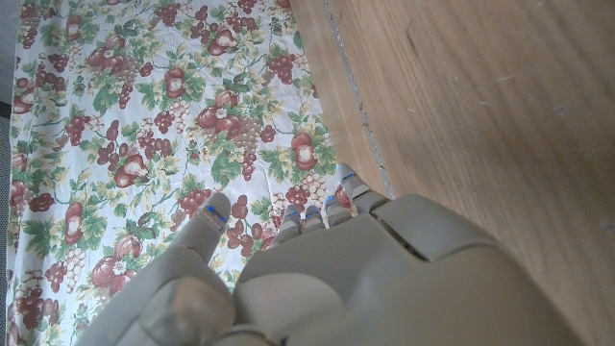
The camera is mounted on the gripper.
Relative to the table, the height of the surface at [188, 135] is 0.36 metres.
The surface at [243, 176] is 0.24 metres above the table.
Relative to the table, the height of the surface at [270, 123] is 0.14 metres.
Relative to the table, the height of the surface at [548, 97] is 0.00 metres.
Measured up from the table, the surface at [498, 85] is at 0.00 metres.
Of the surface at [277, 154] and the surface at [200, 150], the surface at [200, 150] is higher.
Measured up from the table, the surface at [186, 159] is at 0.38 metres.
